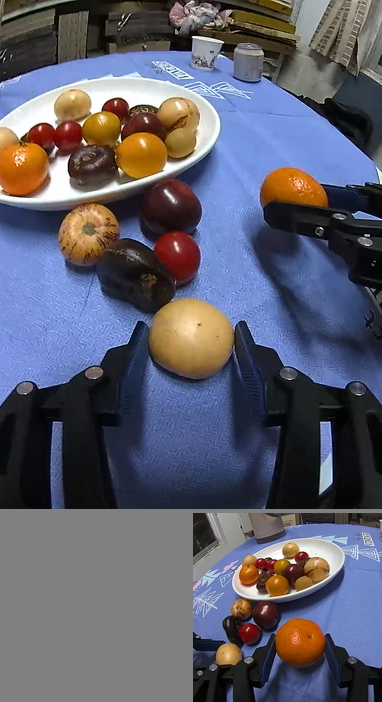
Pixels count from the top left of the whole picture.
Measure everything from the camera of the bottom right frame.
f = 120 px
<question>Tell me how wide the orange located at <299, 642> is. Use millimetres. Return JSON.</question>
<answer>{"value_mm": 45}</answer>
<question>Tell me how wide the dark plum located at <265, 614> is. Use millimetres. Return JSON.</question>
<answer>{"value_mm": 40}</answer>
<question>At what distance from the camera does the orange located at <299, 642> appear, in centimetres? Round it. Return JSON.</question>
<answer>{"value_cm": 10}</answer>
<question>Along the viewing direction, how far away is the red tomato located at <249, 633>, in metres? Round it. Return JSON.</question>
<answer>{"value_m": 0.15}</answer>
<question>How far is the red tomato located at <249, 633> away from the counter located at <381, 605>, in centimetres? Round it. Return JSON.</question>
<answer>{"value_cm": 21}</answer>
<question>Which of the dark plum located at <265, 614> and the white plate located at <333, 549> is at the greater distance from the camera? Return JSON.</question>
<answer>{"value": "white plate"}</answer>
